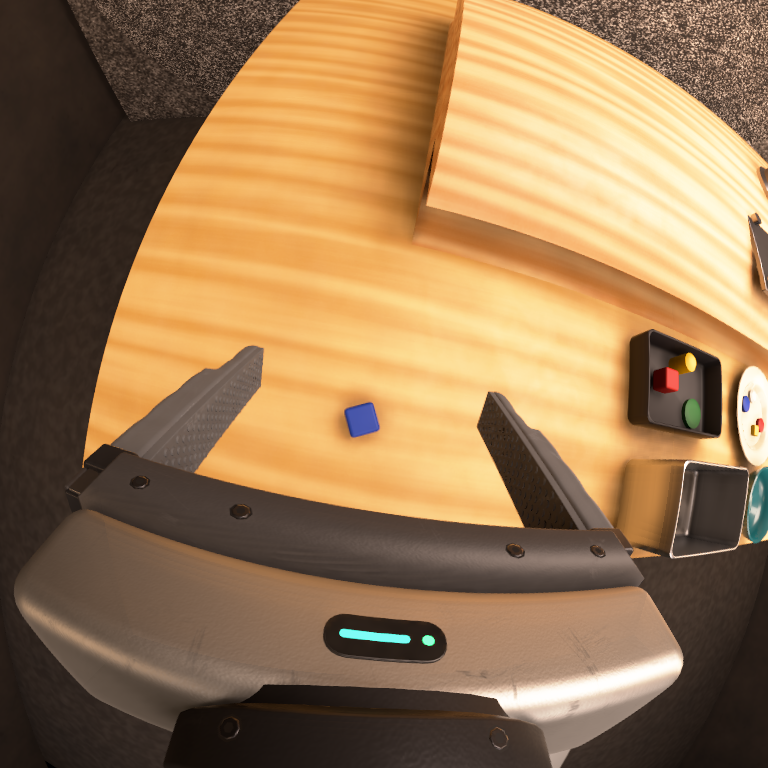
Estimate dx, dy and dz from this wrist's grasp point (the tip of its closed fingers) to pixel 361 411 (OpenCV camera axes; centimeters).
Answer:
(-1.2, 1.9, 7.9)

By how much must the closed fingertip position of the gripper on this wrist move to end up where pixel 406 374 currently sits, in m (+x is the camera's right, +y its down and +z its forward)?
(0.025, -0.011, 0.106)

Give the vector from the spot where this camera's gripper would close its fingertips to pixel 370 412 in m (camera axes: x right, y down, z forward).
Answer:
(-0.005, 0.020, 0.080)

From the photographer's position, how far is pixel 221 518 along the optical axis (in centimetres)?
6.4

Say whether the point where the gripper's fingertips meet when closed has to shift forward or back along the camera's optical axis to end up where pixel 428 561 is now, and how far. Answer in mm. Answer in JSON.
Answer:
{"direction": "back", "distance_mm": 142}

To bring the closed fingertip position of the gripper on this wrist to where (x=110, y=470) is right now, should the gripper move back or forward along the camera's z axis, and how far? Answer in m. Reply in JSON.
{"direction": "back", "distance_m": 0.143}

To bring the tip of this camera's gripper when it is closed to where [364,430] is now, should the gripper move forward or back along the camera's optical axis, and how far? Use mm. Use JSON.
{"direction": "forward", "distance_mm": 77}

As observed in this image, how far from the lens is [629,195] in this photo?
256 millimetres

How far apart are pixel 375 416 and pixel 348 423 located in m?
0.022

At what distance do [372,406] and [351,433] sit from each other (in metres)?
0.027

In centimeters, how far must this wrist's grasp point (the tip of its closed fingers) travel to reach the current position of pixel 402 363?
11.1

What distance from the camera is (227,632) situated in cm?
4.2

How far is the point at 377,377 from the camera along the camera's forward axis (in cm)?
31.1

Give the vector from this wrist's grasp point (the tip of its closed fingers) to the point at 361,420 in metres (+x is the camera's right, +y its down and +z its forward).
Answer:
(-0.012, 0.026, 0.078)

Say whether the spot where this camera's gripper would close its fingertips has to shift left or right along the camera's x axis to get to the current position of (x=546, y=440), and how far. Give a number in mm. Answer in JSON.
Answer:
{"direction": "right", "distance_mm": 80}

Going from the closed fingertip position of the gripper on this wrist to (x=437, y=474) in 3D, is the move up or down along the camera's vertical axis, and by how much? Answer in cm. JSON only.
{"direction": "down", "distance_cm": 7.4}

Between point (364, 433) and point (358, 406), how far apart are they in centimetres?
2.2

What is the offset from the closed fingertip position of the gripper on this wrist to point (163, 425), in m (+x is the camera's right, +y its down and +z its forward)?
(-0.065, 0.011, -0.104)

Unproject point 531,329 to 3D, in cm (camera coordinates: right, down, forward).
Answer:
(14.2, -5.2, 33.5)

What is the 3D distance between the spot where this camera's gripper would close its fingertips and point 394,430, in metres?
0.105
